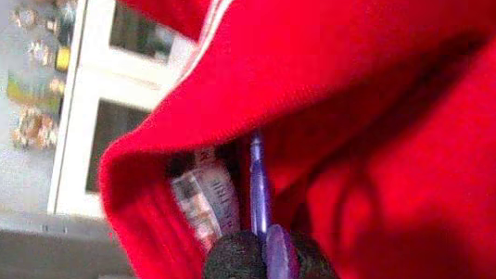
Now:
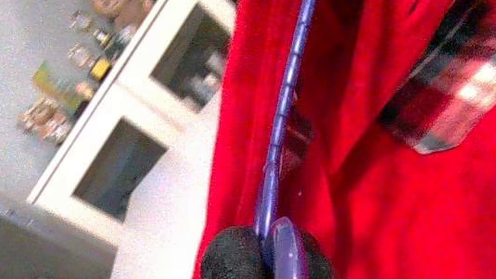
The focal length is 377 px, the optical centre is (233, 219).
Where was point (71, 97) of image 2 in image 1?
[50, 98]
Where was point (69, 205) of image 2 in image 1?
[87, 202]
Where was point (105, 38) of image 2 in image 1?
[55, 25]
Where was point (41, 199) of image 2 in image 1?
[60, 205]
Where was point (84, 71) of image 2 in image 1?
[51, 68]
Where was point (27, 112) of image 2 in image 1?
[17, 130]
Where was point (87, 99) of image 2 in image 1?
[62, 94]
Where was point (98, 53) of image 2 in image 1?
[55, 43]
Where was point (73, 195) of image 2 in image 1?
[87, 190]
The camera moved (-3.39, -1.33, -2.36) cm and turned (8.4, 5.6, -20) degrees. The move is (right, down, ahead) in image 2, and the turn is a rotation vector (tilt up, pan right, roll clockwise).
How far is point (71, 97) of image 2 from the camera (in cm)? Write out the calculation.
In image 1: (50, 98)
Lens distortion: small
Corrected for the turn = (50, 98) rotated by (-8.4, -5.6, 20) degrees = (57, 91)
Shift in x = 57 − 71 = -14 px
Pixels from centre = 57 − 233 = -176 px
Depth = (focal length × move right − pixels from centre × move ahead) / shift = (377 × (-3.39) − (-176) × (-2.36)) / (-14) = (-1278.03 − 415.36) / (-14) = -1693.39 / (-14) = 121.0 cm
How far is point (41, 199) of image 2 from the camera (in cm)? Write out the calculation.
In image 1: (60, 205)
Lens distortion: small
Corrected for the turn = (60, 205) rotated by (-8.4, -5.6, 20) degrees = (22, 192)
Shift in x = 22 − 41 = -19 px
Pixels from centre = 22 − 233 = -211 px
Depth = (focal length × move right − pixels from centre × move ahead) / shift = (377 × (-3.39) − (-211) × (-2.36)) / (-19) = (-1278.03 − 497.96) / (-19) = -1775.99 / (-19) = 93.5 cm
